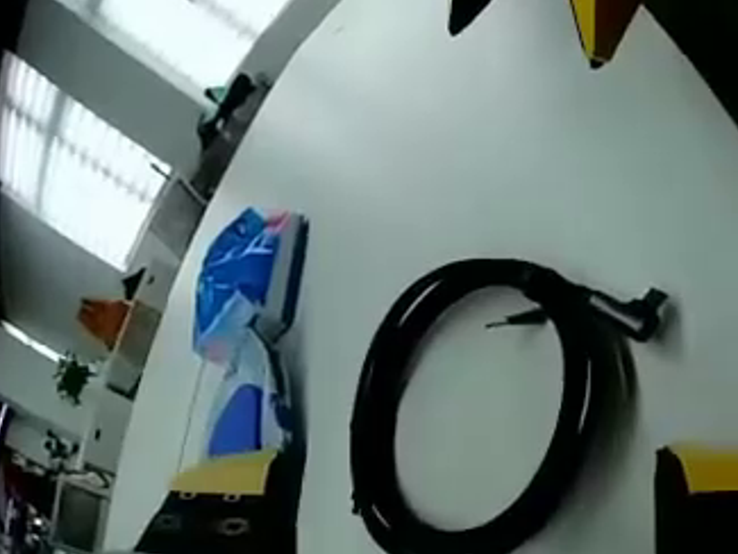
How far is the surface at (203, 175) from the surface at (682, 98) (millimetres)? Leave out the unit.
3003

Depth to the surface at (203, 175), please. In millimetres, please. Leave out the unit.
2866

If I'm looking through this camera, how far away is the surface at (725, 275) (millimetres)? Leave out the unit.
118

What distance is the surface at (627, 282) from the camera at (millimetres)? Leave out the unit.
151

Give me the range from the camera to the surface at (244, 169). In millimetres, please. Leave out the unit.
1089

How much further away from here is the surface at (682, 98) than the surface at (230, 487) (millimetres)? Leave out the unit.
62

